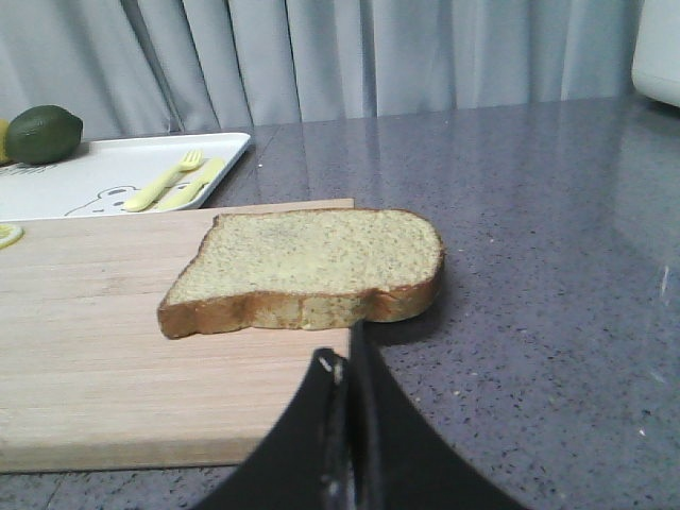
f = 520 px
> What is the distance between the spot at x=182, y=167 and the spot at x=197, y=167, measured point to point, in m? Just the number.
0.018
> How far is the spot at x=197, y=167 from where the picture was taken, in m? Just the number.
0.569
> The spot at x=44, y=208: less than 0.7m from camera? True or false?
True
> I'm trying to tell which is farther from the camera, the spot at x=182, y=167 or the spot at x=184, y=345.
spot at x=182, y=167
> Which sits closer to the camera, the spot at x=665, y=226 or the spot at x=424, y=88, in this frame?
spot at x=665, y=226
